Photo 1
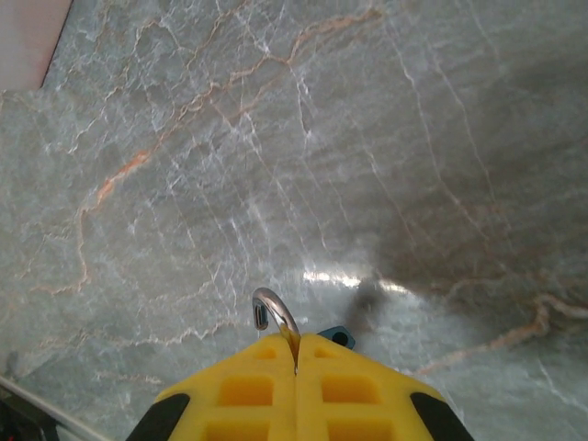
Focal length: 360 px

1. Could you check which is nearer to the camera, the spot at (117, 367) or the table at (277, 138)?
The table at (277, 138).
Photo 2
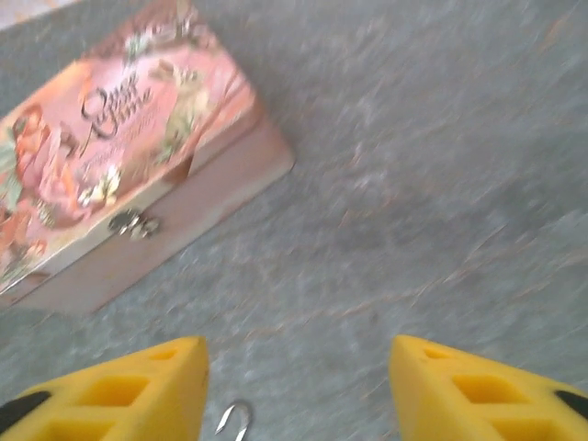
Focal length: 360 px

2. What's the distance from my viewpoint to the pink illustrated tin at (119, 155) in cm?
25.3 centimetres.
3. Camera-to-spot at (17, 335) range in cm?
34.0 centimetres.
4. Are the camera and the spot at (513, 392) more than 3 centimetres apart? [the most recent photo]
Yes.
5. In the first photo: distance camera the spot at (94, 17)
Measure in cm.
15.4 centimetres.
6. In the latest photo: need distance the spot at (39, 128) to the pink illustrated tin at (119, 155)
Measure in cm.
10.6 centimetres.
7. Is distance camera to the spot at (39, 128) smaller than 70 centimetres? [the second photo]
Yes.
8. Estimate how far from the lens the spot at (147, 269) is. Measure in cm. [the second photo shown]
31.1 centimetres.
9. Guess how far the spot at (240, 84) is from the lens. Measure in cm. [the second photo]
23.8 centimetres.
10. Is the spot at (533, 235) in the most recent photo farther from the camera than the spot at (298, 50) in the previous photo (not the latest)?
Yes.
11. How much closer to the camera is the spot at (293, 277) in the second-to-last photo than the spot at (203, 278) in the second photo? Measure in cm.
16.4 centimetres.
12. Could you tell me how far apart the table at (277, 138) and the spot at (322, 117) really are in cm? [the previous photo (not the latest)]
1.8 centimetres.
